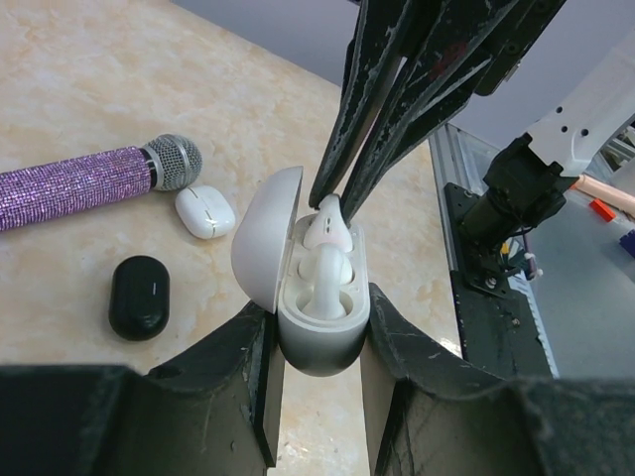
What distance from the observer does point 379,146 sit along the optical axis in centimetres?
13.0

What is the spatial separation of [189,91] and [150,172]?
0.201 meters

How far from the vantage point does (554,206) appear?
1.543ft

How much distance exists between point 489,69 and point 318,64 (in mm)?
634

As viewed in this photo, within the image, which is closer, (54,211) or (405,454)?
(405,454)

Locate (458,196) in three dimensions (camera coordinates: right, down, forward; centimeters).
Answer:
(20.6, -6.0, 62.2)

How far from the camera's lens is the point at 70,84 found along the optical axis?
1.432ft

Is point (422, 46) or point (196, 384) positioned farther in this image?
point (422, 46)

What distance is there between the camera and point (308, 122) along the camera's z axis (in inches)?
23.29

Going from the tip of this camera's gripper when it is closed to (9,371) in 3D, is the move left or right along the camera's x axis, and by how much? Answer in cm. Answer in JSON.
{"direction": "left", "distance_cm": 2.6}

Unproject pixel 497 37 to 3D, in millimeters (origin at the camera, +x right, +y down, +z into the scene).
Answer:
(59, -66, 140)

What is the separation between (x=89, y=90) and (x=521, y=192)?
47.9cm

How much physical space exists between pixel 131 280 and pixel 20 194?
0.095 meters

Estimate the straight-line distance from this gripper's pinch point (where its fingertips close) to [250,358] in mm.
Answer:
62

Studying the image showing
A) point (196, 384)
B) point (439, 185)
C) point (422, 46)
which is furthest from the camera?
point (439, 185)

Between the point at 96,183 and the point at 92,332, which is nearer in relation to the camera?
the point at 92,332

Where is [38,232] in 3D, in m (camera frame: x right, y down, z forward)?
(-0.209, -0.004, 0.320)

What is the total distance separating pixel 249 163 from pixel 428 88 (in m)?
0.377

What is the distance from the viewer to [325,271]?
112 mm

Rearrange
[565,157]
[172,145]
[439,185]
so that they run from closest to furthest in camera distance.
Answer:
[172,145], [565,157], [439,185]

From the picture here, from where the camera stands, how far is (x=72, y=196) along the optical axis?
1.049 ft

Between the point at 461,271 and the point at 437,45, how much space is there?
435 mm

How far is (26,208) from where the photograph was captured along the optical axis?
0.979 feet

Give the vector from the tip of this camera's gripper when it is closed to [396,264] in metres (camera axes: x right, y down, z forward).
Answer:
(0.087, 0.010, 0.330)

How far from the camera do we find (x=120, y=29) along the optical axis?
1.773 feet

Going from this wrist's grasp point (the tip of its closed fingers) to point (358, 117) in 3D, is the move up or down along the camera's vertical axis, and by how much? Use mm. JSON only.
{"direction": "up", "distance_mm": 55}

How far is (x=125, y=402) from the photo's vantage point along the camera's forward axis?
0.038 meters
